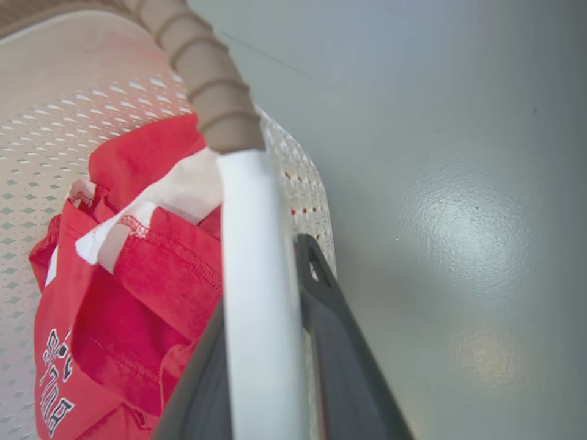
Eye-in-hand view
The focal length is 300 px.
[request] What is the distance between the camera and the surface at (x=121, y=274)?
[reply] 12.6 centimetres.
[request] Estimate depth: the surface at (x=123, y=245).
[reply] 12.6 centimetres.
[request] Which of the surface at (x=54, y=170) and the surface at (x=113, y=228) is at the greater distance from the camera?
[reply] The surface at (x=54, y=170).
